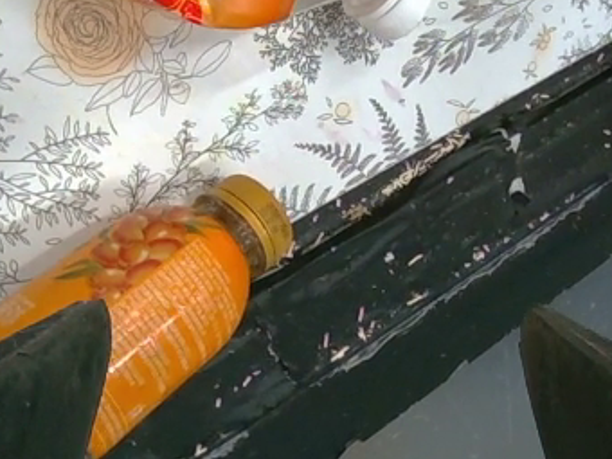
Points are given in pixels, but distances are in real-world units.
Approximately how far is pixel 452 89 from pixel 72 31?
18.4cm

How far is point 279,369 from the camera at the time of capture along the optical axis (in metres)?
0.358

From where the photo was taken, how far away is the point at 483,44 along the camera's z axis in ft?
1.161

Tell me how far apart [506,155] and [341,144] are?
0.371 feet

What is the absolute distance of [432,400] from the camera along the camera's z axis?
415mm

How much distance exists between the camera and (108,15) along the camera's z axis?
0.864ft

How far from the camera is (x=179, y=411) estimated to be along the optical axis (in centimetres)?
33.6

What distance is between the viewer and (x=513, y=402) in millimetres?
455

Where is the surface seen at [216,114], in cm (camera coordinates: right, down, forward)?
(-3.7, -4.8, 29.6)

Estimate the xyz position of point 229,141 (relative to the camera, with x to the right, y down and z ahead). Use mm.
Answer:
(-32, -38, 302)

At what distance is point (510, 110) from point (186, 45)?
186 millimetres

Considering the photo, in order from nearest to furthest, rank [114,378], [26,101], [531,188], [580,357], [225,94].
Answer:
[580,357] < [114,378] < [26,101] < [225,94] < [531,188]

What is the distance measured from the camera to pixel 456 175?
378 millimetres

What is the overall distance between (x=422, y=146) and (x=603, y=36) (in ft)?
0.445

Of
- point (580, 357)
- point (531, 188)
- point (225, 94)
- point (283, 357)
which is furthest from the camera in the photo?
point (531, 188)

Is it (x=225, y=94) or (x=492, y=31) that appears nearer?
(x=225, y=94)

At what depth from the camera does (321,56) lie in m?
0.312

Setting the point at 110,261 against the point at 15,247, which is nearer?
the point at 110,261

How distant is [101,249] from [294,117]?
0.110 m

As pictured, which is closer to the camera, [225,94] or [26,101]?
[26,101]

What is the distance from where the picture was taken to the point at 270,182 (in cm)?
31.8

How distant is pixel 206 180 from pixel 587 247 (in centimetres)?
26.4

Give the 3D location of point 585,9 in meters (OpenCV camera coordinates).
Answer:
(0.153, -0.120, 0.382)
